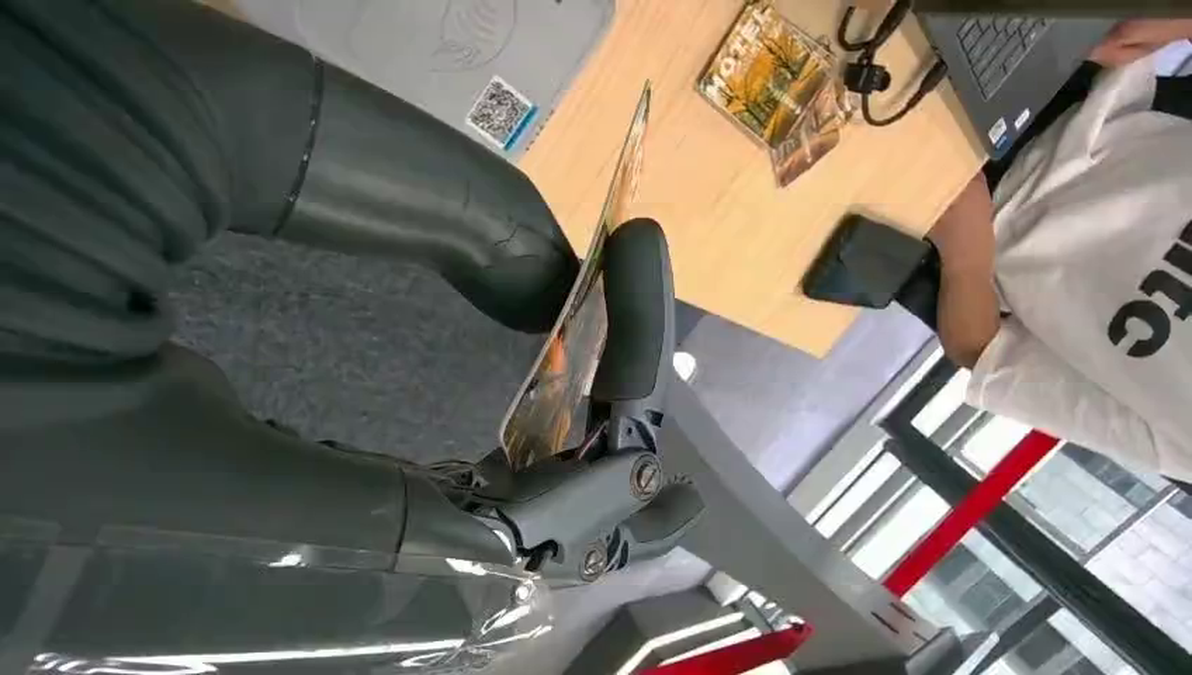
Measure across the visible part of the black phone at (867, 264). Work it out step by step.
Physical span ≈ 7.4 cm
Edge pixels: (843, 302), (892, 228)
Apparent span = √((892 - 843)² + (302 - 228)²) = 89 px
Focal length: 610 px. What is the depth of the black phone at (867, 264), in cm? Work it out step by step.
Depth = focal length × physical span / apparent span = 610 × 7.4 / 89 = 50.7 cm
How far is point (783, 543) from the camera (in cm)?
113.4
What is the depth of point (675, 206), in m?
0.37
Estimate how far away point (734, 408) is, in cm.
248.5
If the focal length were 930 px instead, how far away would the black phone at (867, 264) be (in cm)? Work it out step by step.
Depth = focal length × physical span / apparent span = 930 × 7.4 / 89 = 77.3 cm
